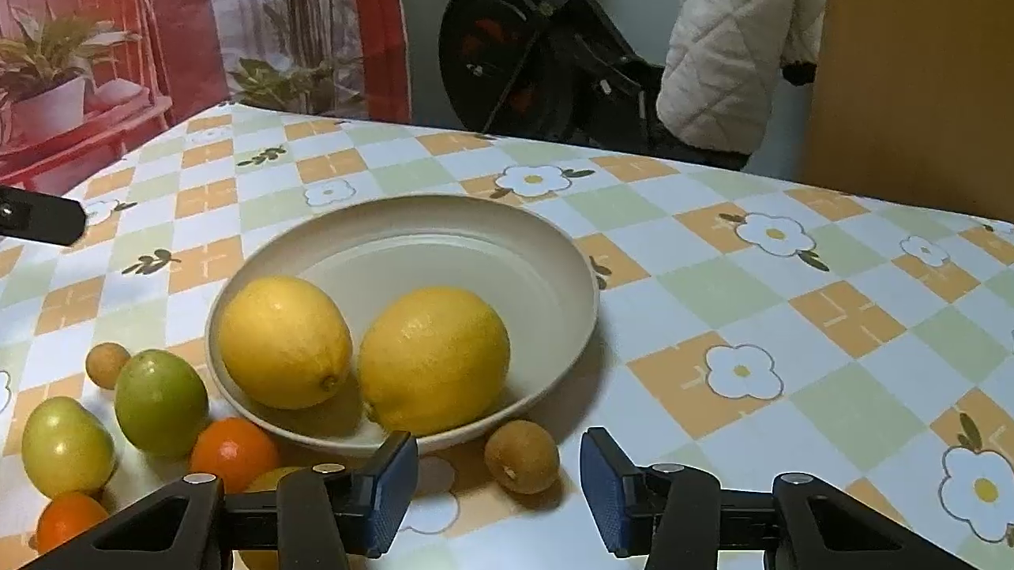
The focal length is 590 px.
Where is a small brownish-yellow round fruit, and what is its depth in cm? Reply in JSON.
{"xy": [519, 455], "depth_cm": 21.0}
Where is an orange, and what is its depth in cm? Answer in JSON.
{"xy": [67, 516], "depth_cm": 17.4}
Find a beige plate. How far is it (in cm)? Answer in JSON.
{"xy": [369, 253], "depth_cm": 34.7}
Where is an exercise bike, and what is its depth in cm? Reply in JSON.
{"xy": [532, 56], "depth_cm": 121.3}
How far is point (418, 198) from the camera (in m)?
0.362
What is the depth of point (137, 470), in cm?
23.0
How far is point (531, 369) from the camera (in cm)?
26.4
